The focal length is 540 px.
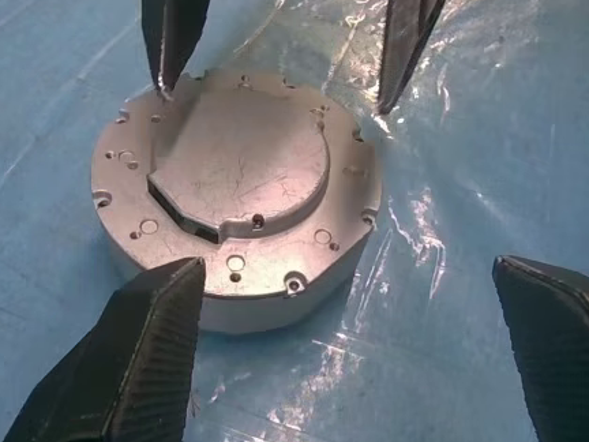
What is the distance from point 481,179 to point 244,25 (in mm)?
151

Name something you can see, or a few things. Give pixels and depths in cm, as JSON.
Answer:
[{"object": "housing", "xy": [248, 291], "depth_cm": 15.2}]

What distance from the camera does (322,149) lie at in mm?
177

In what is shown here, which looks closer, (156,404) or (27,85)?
(156,404)

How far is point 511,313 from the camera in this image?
96mm

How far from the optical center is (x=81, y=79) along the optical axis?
9.88 inches

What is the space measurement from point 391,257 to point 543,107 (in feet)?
0.425

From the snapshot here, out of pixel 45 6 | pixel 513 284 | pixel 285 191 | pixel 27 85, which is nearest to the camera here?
pixel 513 284

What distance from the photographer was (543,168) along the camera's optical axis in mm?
248

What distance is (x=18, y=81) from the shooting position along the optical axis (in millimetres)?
248

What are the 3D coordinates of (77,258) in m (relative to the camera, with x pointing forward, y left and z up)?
(0.196, 0.080, -0.014)

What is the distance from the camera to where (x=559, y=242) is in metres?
0.223

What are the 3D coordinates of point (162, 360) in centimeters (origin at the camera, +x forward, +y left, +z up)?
(7.7, 1.9, -2.0)

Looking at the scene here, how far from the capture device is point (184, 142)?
172 millimetres

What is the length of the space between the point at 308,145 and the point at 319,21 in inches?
5.78

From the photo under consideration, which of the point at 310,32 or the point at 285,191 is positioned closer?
the point at 285,191

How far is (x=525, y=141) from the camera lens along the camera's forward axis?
0.257 metres

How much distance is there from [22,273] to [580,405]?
180 millimetres
